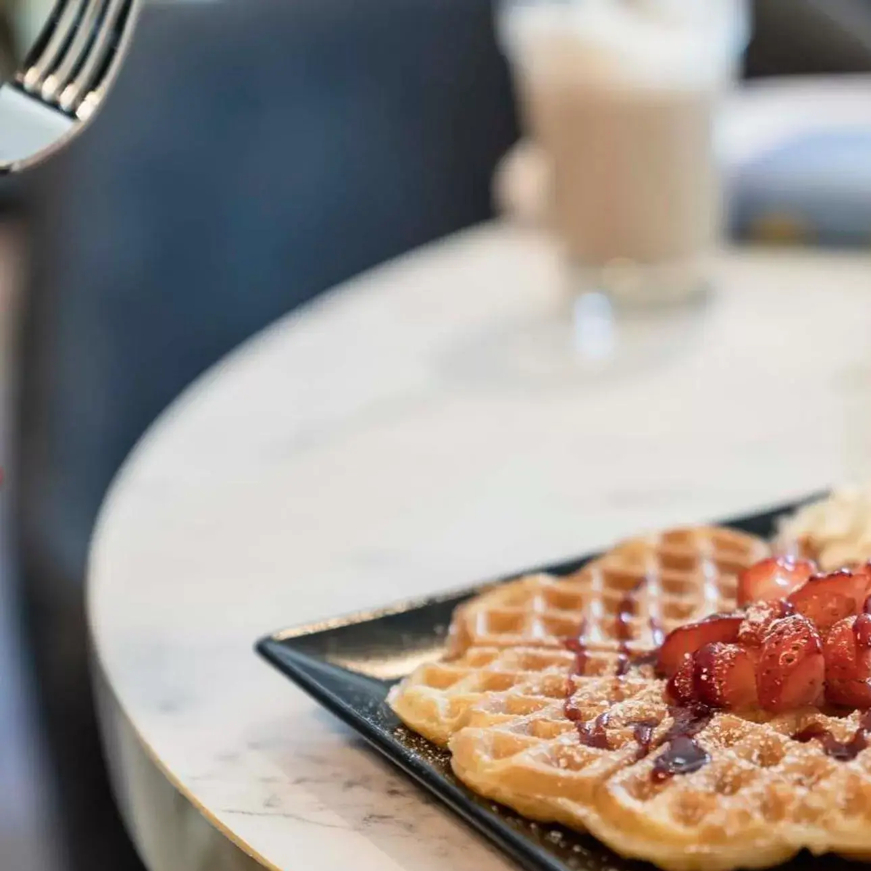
As for the food on plate near (792, 696) and the point at (652, 564), the farther away is the point at (652, 564).
As for the point at (365, 171) and the point at (591, 813), the farther away is the point at (365, 171).
As for the sliced strawberry near (790, 665) and the point at (153, 487), the farther away is the point at (153, 487).
The segment joining the sliced strawberry near (790, 665) and the food on plate near (792, 696) has a length of 0.3 inches.
Going straight from the point at (591, 813) to the point at (652, 564) covers 5.6 inches.
